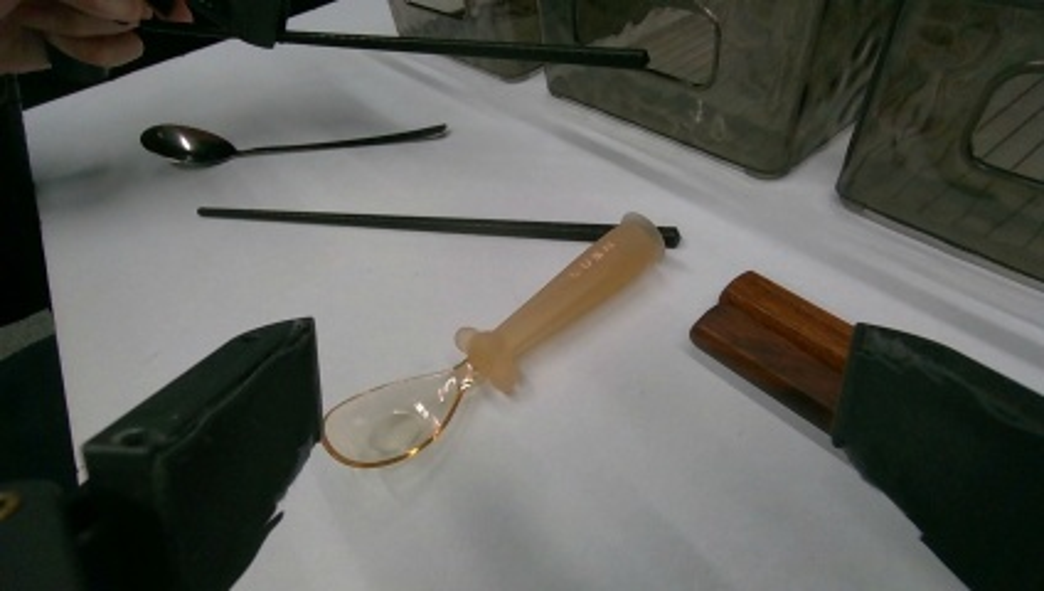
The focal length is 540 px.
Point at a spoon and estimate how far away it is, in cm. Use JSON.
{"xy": [390, 422], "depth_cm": 16.9}
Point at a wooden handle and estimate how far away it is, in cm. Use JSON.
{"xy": [766, 333], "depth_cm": 15.7}
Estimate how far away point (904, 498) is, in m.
0.07
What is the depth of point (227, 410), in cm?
6.1
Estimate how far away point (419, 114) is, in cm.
31.5
